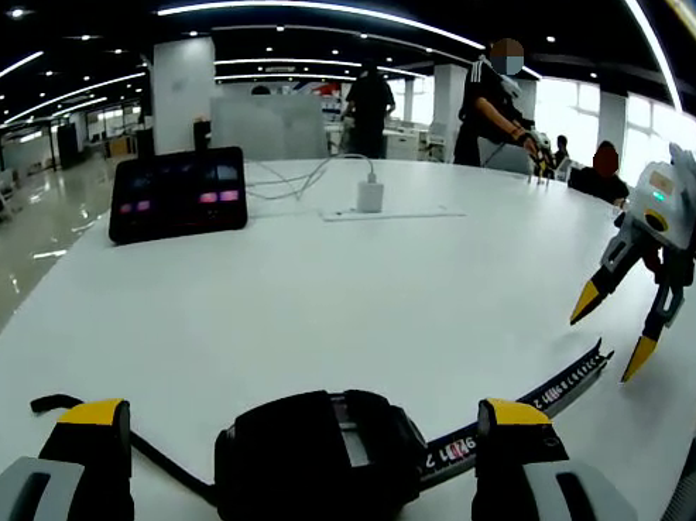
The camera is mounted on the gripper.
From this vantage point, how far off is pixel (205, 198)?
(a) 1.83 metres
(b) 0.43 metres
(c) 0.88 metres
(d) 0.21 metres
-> b
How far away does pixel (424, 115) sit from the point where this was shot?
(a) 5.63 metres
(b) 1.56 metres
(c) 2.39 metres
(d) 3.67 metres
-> a
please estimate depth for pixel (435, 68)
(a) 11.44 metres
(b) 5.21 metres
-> b
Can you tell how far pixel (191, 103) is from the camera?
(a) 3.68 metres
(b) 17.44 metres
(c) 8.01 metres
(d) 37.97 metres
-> a
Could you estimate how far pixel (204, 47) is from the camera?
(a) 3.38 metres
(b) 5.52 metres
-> a
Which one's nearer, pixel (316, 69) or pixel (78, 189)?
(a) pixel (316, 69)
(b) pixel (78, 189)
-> b
